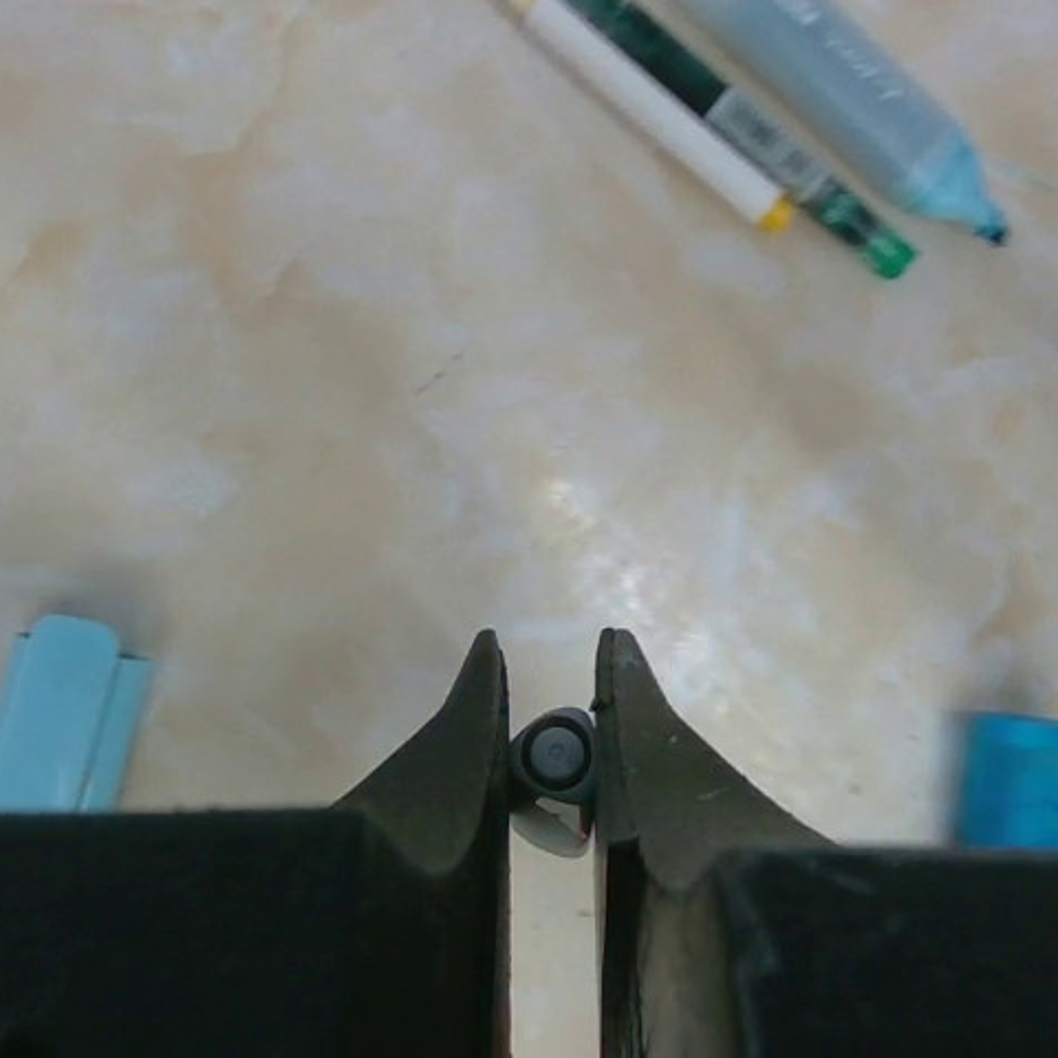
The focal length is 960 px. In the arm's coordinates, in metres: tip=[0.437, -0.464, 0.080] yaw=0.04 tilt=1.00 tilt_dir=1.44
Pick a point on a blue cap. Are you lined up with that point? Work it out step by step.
Blue cap: at (1019, 748)
Going straight down, the gripper lands at: (500, 648)
Error right in the image ~ 0.118 m
Error up in the image ~ -0.024 m
Image right, in the arm's axes = (cos(yaw), sin(yaw)) = (cos(0.04), sin(0.04)) = (0.999, 0.040)
Image up, in the arm's axes = (-sin(yaw), cos(yaw)) = (-0.040, 0.999)
Move = error right * image right + error up * image up = 0.118 * (0.999, 0.040) + (-0.024) * (-0.040, 0.999) = (0.119, -0.019) m
Goal = tip + move = (0.437, -0.464) + (0.119, -0.019) = (0.556, -0.483) m
Length of the move = sqrt(0.119**2 + (-0.019)**2) = 0.121 m
Lined up (within 0.02 m)? 0.121 >= 0.02, so no
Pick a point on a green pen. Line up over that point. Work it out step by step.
Green pen: at (662, 56)
Going straight down, the gripper lands at: (500, 648)
Error right in the image ~ 0.032 m
Error up in the image ~ 0.130 m
Image right, in the arm's axes = (cos(yaw), sin(yaw)) = (cos(0.04), sin(0.04)) = (0.999, 0.040)
Image up, in the arm's axes = (-sin(yaw), cos(yaw)) = (-0.040, 0.999)
Move = error right * image right + error up * image up = 0.032 * (0.999, 0.040) + 0.130 * (-0.040, 0.999) = (0.027, 0.131) m
Goal = tip + move = (0.437, -0.464) + (0.027, 0.131) = (0.464, -0.333) m
Length of the move = sqrt(0.027**2 + 0.131**2) = 0.134 m
Lined up already (within 0.02 m)? 0.134 >= 0.02, so no
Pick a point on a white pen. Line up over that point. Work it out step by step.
White pen: at (668, 122)
Going straight down, the gripper lands at: (500, 648)
Error right in the image ~ 0.035 m
Error up in the image ~ 0.115 m
Image right, in the arm's axes = (cos(yaw), sin(yaw)) = (cos(0.04), sin(0.04)) = (0.999, 0.040)
Image up, in the arm's axes = (-sin(yaw), cos(yaw)) = (-0.040, 0.999)
Move = error right * image right + error up * image up = 0.035 * (0.999, 0.040) + 0.115 * (-0.040, 0.999) = (0.030, 0.116) m
Goal = tip + move = (0.437, -0.464) + (0.030, 0.116) = (0.467, -0.348) m
Length of the move = sqrt(0.030**2 + 0.116**2) = 0.120 m
Lined up already (within 0.02 m)? 0.120 >= 0.02, so no
